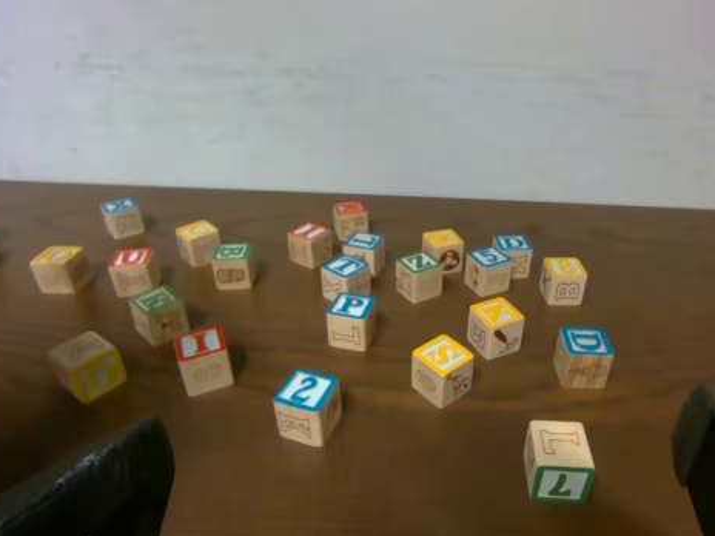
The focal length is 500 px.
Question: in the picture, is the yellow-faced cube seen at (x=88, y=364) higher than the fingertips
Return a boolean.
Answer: true

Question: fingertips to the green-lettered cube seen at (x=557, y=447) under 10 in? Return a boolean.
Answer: true

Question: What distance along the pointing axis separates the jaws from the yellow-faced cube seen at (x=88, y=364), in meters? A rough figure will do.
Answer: 0.18

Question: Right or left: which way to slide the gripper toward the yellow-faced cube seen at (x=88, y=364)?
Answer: left

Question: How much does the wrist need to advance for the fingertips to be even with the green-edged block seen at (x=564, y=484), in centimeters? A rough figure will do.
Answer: 12

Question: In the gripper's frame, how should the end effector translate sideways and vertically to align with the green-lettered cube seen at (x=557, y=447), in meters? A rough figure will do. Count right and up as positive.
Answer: [0.07, -0.12]

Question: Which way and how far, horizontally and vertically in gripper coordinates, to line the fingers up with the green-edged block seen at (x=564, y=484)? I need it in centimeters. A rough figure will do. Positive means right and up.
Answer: [7, -13]

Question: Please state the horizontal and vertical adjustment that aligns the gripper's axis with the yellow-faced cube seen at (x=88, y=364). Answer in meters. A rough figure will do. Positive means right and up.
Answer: [-0.21, -0.11]

